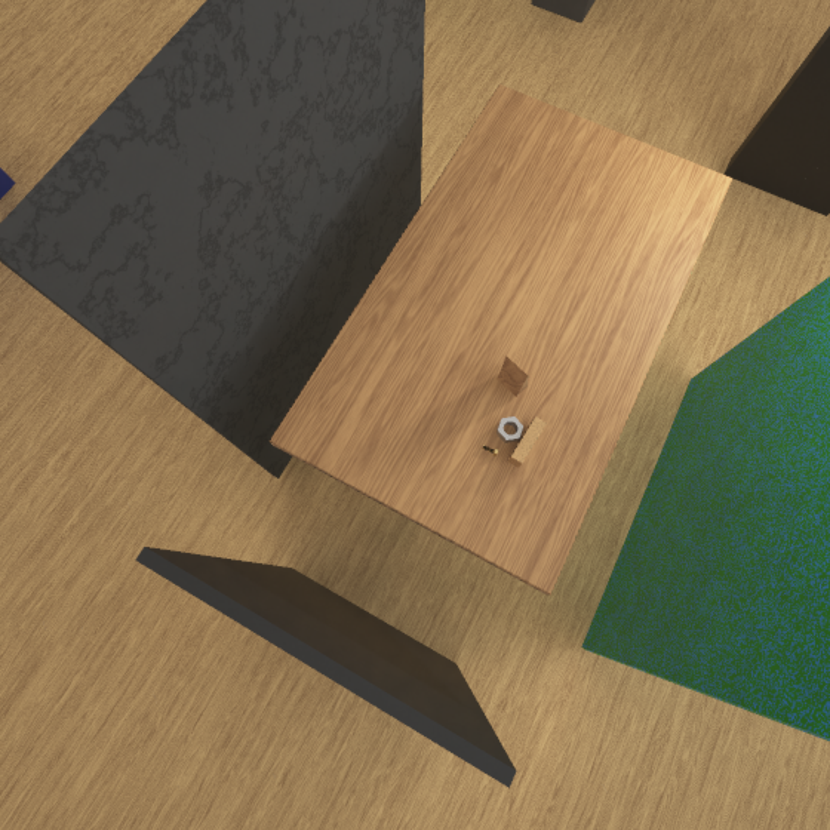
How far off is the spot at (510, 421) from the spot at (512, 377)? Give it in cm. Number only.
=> 7.5
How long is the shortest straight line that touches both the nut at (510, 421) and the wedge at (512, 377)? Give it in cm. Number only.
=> 4.3
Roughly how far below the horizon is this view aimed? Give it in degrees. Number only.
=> 72
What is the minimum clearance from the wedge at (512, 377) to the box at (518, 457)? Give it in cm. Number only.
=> 5.2
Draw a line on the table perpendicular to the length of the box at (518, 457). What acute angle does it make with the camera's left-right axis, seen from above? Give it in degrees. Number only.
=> 32
